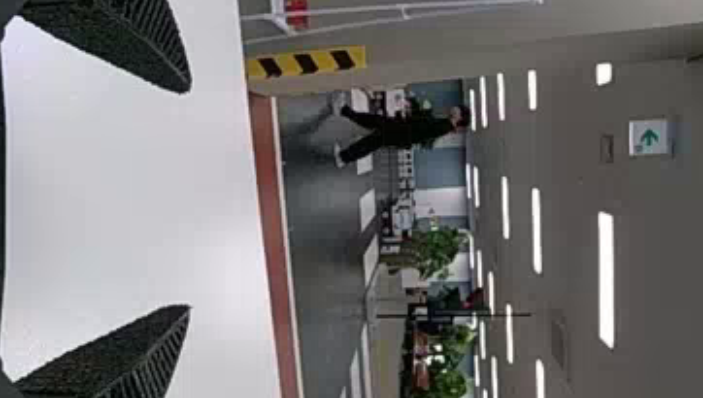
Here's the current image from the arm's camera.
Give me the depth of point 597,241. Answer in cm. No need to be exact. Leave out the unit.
413
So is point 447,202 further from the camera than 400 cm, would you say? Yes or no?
Yes.
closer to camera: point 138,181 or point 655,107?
point 138,181
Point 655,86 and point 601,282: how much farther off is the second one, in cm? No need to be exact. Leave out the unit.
107
